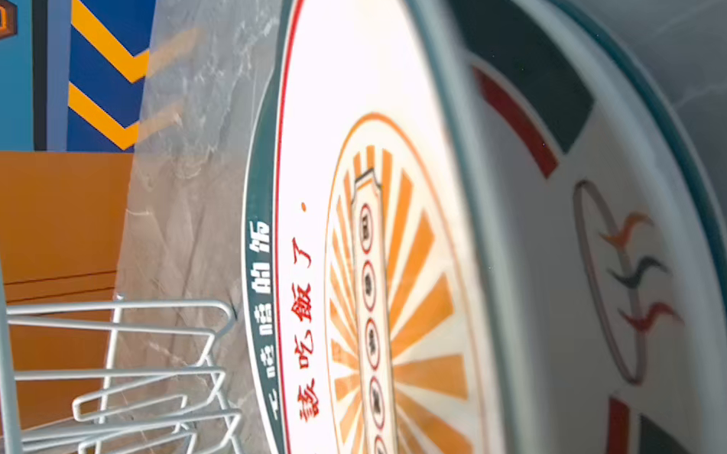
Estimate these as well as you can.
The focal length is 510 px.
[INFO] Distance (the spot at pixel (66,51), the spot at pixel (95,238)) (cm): 24.6
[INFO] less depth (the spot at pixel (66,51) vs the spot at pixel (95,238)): spot at pixel (66,51)
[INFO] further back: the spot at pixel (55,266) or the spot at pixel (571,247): spot at pixel (55,266)
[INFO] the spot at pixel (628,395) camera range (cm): 8.5
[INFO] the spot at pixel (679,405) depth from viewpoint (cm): 7.1
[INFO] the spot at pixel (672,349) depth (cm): 7.2
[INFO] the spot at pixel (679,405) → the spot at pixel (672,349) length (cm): 0.8
